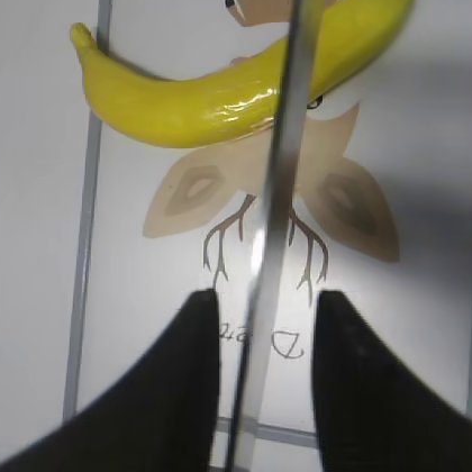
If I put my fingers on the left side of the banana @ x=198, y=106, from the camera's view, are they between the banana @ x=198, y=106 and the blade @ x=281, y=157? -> No.
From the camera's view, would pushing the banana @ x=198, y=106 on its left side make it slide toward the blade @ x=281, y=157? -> Yes.
